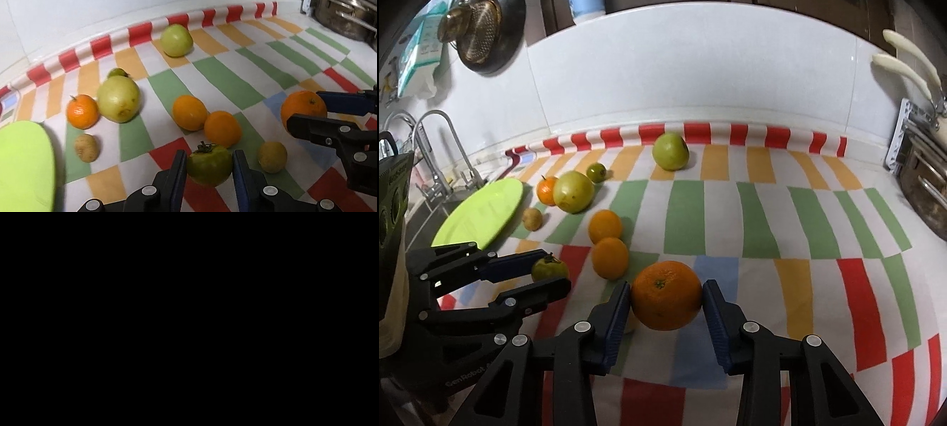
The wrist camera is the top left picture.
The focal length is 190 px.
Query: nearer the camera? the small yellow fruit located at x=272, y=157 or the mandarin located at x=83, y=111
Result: small yellow fruit
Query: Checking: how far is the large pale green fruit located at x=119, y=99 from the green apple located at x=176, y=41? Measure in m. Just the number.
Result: 0.133
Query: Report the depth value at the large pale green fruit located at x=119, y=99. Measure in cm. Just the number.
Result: 17.3
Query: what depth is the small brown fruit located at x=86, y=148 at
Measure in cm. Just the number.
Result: 15.0
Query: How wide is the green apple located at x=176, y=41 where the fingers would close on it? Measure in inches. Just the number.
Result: 1.9
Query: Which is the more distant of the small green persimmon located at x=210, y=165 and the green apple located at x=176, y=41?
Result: green apple
